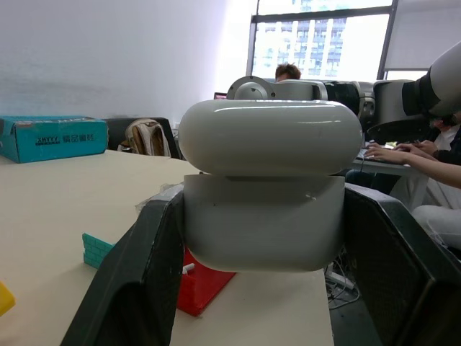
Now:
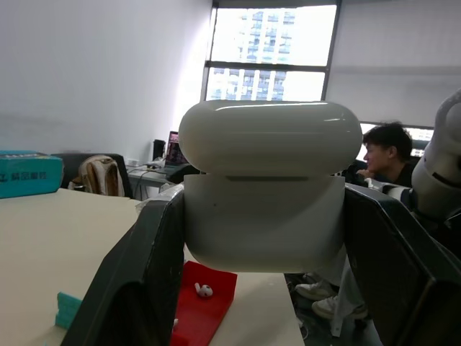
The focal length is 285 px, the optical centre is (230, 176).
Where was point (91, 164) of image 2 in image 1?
[137, 127]
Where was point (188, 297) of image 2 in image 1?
hidden
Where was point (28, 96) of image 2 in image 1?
[74, 64]
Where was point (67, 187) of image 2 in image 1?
[116, 149]
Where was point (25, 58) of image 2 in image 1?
[68, 26]
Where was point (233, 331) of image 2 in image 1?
[248, 281]
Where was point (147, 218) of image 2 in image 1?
on the gripper
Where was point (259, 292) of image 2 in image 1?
hidden
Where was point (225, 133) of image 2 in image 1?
moved
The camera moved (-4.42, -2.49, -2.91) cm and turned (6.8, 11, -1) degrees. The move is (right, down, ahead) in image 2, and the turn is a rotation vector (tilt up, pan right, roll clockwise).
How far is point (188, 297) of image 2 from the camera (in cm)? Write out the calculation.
Match in image 1: hidden, so can't triangulate
Depth by eye ≈ 36.7 cm
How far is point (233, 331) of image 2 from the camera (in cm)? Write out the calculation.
Match in image 1: (248, 281)
Lens distortion: small
Without the rotation = (248, 281) rotated by (-6.8, -11, 1) degrees = (190, 322)
Disparity in x = 190 − 233 = -43 px
Pixels from centre = 190 − 230 = -40 px
Depth = (focal length × move right − pixels from centre × move ahead) ÷ disparity = (285 × (-4.42) − (-40) × (-2.91)) ÷ (-43) = (-1259.7 − 116.4) ÷ (-43) = -1376.1 ÷ (-43) = 32.0 cm
